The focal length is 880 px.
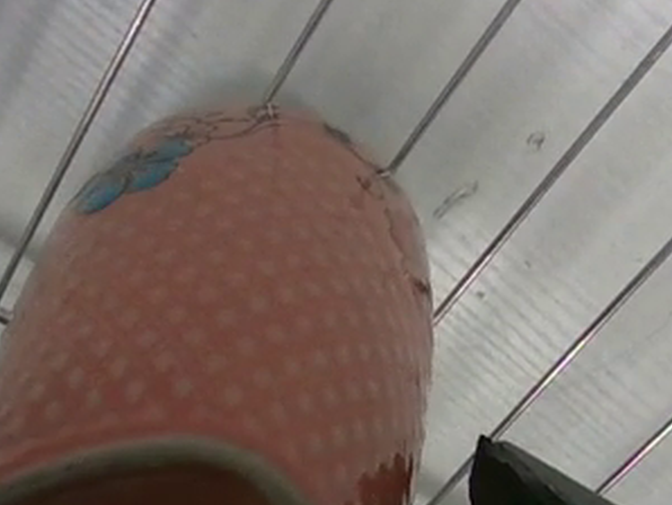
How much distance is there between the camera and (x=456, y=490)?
0.25 metres

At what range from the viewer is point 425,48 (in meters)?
0.21

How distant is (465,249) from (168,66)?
0.09 meters

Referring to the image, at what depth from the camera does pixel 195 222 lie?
0.12 m

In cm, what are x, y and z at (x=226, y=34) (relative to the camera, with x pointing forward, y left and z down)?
(21.0, 2.6, -5.0)

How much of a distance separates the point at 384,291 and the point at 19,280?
13.8 cm

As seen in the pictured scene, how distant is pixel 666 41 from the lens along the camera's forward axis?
207mm

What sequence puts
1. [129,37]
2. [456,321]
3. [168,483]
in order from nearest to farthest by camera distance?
[168,483]
[129,37]
[456,321]

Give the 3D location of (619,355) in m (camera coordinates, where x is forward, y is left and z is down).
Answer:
(0.232, -0.073, 0.027)

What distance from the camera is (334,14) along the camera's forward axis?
0.21 m

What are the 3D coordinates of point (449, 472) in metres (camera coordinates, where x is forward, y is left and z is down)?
(0.245, -0.032, 0.062)

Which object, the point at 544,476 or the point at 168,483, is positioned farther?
the point at 544,476

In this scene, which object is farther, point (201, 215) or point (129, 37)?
point (129, 37)

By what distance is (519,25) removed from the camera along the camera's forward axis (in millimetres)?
207

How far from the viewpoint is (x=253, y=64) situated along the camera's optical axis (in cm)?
21.2

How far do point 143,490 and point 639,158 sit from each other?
0.516 feet

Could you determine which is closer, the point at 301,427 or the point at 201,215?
the point at 301,427

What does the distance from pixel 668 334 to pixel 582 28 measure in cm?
8.0

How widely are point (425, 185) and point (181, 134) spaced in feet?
0.28

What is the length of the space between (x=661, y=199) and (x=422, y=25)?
0.231 ft

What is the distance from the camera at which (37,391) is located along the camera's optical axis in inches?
4.02

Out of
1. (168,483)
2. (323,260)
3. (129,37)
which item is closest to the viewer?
(168,483)

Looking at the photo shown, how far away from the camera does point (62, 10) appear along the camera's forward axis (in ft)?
0.69
